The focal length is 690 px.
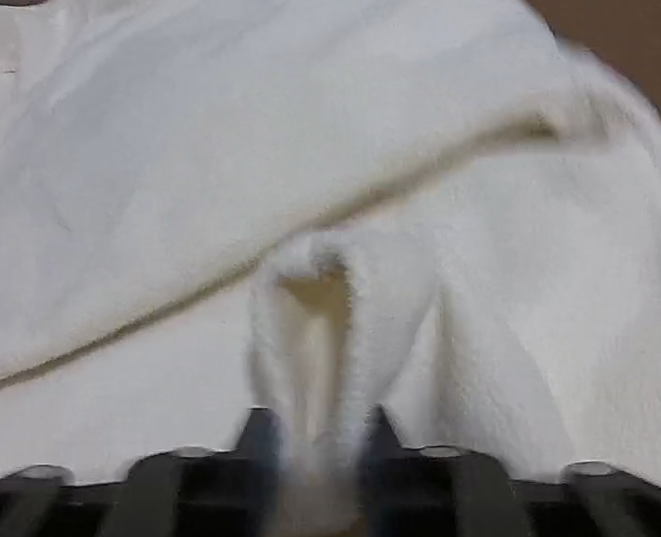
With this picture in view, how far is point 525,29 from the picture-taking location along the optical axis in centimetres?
20.5

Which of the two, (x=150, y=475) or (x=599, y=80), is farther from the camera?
(x=599, y=80)

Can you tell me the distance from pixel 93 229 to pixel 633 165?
17.3cm

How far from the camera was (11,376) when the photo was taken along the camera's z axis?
0.233 meters

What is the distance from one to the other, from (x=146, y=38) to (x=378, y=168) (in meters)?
0.151

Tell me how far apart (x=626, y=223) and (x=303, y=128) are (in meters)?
0.100

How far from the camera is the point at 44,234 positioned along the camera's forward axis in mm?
241

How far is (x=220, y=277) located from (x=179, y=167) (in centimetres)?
4.1

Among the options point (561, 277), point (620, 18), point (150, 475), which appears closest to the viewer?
point (150, 475)

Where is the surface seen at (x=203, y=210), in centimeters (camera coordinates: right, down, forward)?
(-3.9, -1.8, 21.2)

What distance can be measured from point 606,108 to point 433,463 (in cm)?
13.2

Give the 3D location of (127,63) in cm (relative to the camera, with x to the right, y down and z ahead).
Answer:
(-8.7, -8.8, 28.0)

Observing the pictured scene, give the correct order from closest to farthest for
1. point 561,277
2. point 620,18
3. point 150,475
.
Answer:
point 150,475 → point 561,277 → point 620,18

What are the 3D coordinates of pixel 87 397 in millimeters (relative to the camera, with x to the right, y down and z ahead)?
(-79, 42, 214)

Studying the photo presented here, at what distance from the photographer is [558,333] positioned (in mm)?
163

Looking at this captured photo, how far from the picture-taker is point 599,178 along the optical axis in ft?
0.592

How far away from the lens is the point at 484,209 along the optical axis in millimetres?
190

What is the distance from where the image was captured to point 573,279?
0.556 ft

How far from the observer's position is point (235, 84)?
0.755 ft

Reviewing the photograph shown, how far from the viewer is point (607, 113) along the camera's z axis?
0.185m

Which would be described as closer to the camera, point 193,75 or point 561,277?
point 561,277

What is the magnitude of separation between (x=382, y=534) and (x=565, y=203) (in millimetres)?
118
